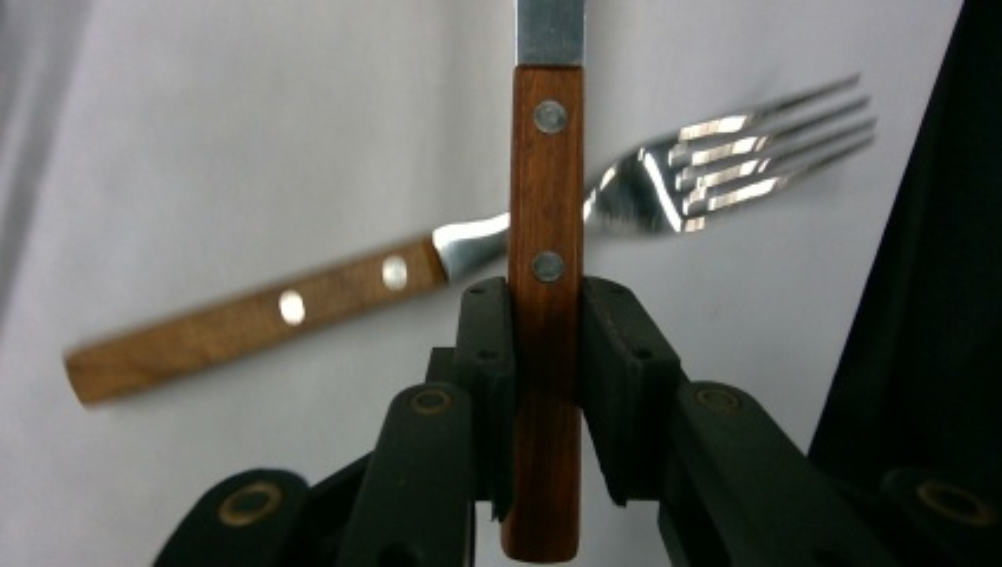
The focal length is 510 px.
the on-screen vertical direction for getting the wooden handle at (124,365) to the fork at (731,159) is up
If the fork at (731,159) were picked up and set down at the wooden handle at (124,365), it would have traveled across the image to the left.
